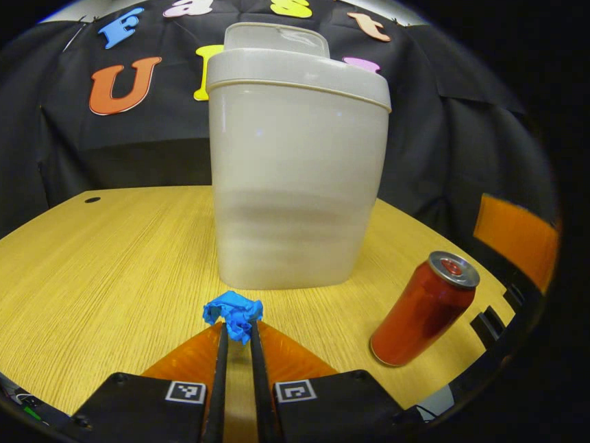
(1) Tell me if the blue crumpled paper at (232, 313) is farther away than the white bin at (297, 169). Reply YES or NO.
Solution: NO
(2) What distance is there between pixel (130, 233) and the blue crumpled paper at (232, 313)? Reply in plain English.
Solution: Around 29.3 centimeters.
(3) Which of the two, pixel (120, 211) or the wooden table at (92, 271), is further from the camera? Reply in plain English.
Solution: Pixel (120, 211) sits farther back.
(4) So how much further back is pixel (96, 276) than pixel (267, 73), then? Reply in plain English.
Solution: 3.8 centimeters farther.
